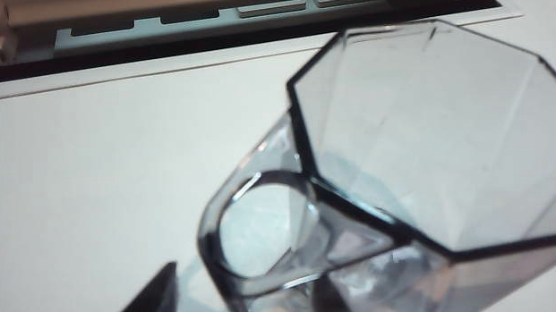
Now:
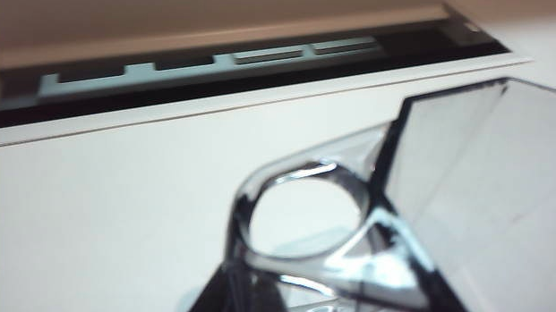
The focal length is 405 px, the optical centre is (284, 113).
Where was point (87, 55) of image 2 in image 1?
[95, 10]
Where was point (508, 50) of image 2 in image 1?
[500, 4]
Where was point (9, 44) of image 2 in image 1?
[22, 0]
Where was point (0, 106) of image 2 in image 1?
[19, 59]
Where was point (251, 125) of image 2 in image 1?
[249, 77]
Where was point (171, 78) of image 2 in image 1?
[175, 32]
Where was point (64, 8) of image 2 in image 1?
out of view
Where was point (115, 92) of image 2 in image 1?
[123, 46]
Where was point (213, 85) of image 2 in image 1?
[214, 39]
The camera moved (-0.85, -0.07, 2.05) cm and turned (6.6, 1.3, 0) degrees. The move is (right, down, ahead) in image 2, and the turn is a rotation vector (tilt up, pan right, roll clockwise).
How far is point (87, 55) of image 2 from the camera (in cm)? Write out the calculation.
In image 1: (95, 10)
Lens distortion: small
Without the rotation = (95, 10) rotated by (-6.6, -1.3, 0) degrees = (88, 58)
Disparity in y = 58 − 55 = 3 px, too small to triangulate
Estimated depth ≈ 29.5 cm
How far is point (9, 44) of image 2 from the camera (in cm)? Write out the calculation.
In image 1: (22, 0)
Lens distortion: small
Without the rotation = (22, 0) rotated by (-6.6, -1.3, 0) degrees = (16, 48)
Disparity in x = 16 − 9 = 7 px, too small to triangulate
Estimated depth ≈ 28.5 cm
